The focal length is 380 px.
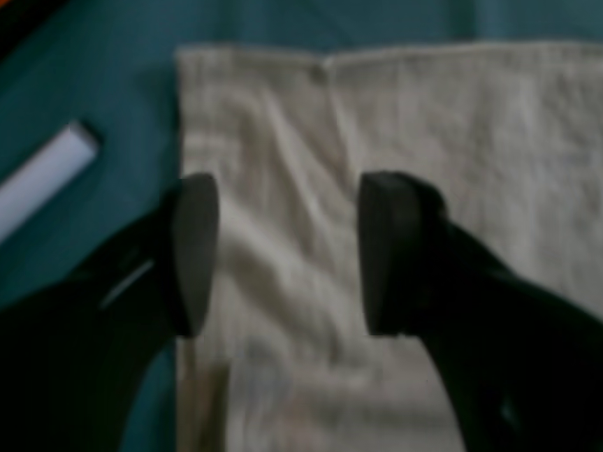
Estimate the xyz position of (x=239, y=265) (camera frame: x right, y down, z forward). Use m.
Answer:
(-0.030, 0.019, 0.180)

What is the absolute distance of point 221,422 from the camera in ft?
0.543

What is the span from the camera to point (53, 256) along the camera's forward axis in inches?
7.02

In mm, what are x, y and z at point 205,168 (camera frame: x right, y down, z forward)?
(-48, -29, 189)

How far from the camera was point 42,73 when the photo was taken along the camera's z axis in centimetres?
19.5

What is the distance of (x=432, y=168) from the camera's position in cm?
19.6

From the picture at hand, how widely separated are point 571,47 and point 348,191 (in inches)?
6.10

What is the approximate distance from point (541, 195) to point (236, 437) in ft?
0.621

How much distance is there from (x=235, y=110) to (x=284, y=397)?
14.1 centimetres

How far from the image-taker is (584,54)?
213mm

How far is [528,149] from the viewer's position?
201 mm

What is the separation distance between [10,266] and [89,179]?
5.4 centimetres

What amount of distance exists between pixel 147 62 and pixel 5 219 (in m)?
0.102

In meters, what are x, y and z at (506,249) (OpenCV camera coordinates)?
(0.103, 0.012, 0.189)

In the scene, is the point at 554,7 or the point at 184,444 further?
the point at 554,7

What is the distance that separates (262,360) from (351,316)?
0.046 metres

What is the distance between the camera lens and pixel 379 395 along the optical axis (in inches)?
6.79

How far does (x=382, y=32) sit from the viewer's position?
0.688ft

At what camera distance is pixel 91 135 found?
184 millimetres
